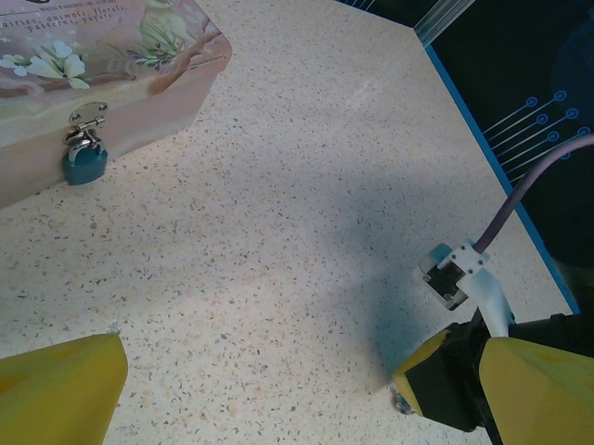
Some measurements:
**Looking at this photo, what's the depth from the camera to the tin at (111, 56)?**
206 mm

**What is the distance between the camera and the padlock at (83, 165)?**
221 mm

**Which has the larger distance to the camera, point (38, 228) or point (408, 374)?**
point (408, 374)

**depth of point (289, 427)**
258 mm

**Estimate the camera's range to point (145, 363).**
226 mm

